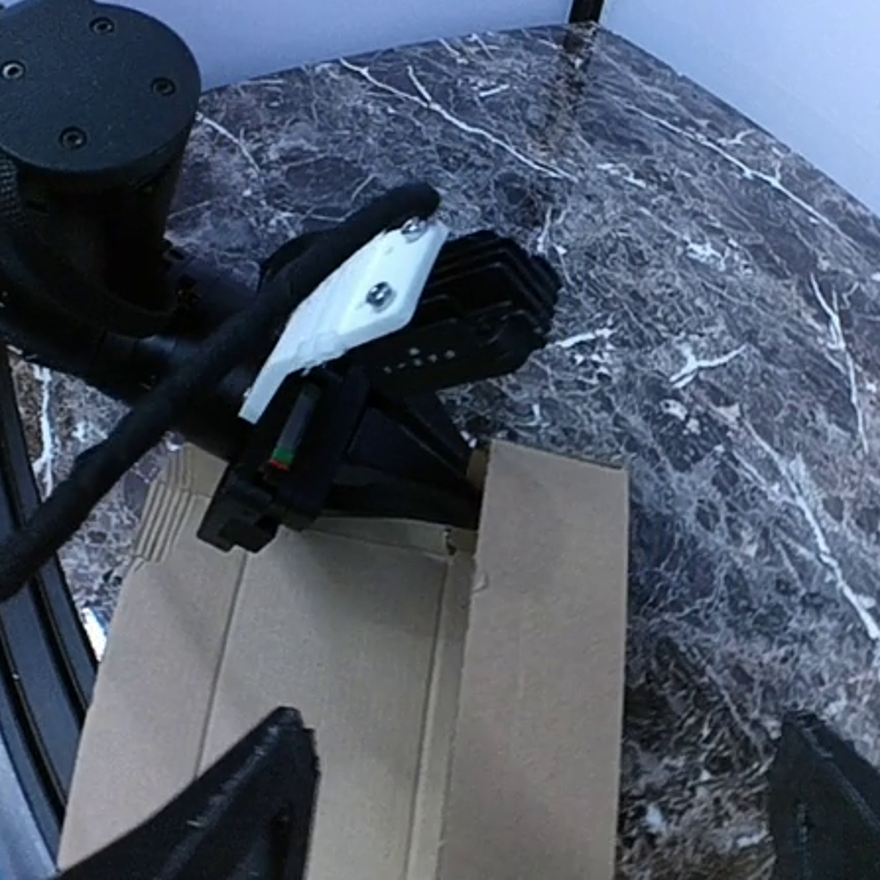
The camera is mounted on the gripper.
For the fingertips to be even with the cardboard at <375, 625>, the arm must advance 14.6 cm.
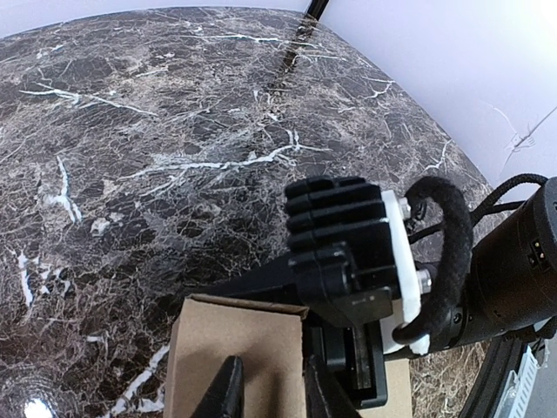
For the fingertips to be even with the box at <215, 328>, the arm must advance 1.4 cm.
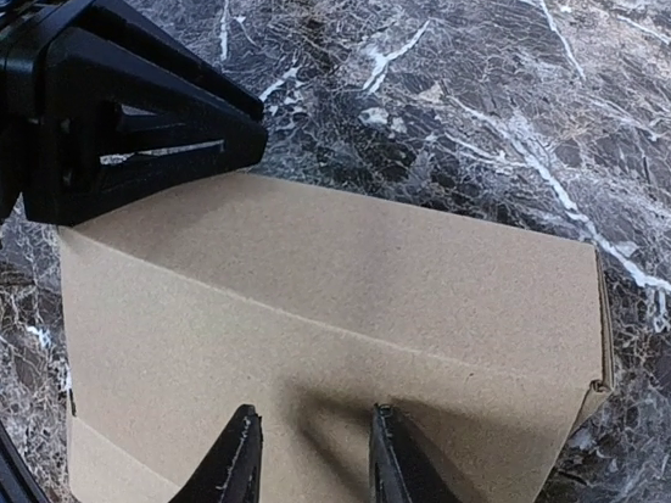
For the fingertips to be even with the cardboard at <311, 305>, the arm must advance 1.8 cm.
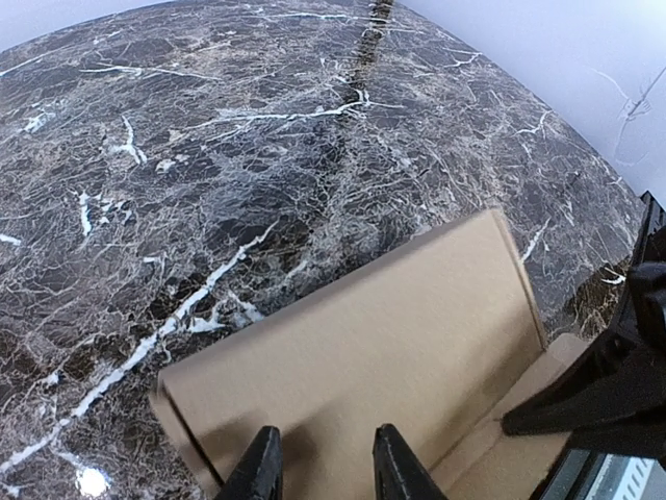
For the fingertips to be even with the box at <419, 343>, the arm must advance 5.8 cm.
